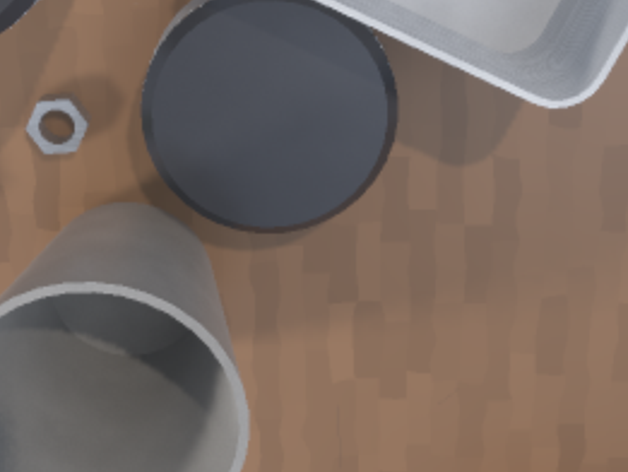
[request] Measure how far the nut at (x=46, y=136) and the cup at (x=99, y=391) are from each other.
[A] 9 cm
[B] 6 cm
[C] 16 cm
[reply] A
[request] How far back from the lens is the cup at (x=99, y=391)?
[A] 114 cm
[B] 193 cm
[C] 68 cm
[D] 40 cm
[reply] D
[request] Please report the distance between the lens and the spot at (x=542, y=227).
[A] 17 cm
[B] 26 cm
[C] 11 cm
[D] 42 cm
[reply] D
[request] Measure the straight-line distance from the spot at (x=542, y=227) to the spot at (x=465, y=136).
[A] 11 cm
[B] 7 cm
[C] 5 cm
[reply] C
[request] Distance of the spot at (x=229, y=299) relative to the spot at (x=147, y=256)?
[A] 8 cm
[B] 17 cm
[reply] A
